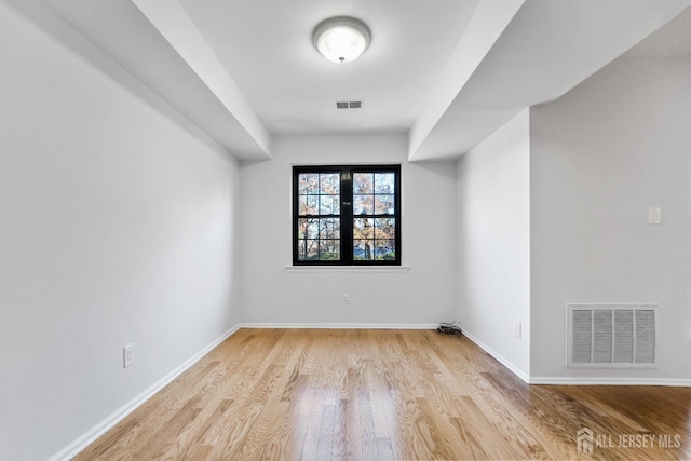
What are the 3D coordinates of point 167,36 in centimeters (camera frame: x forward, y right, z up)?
(168, -91, 100)

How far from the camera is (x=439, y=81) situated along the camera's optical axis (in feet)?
8.73

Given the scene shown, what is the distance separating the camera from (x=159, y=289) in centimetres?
239

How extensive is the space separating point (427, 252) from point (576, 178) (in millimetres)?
1905

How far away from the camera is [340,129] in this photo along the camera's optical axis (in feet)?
12.9

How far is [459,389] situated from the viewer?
7.73ft

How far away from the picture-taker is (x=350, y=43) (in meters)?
2.12

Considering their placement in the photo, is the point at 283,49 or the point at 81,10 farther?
the point at 283,49

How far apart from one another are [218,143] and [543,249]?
3199mm

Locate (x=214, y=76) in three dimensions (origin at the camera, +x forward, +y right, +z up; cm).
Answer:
(232, -93, 109)

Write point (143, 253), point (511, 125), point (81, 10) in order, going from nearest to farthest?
point (81, 10) < point (143, 253) < point (511, 125)

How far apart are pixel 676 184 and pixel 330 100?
2.83 meters

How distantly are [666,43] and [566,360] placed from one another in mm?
2357

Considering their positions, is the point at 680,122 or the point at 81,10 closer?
the point at 81,10

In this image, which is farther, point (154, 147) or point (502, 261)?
point (502, 261)

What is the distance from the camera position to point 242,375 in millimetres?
2631

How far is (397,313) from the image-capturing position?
4074 millimetres

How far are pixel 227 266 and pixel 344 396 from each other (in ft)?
7.11

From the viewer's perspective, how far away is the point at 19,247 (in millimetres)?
1381

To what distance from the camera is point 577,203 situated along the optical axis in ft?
8.06

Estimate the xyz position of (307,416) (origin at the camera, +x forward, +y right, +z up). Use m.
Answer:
(1.99, -0.23, -1.13)

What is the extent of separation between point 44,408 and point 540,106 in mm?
3458

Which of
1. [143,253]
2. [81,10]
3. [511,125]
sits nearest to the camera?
[81,10]
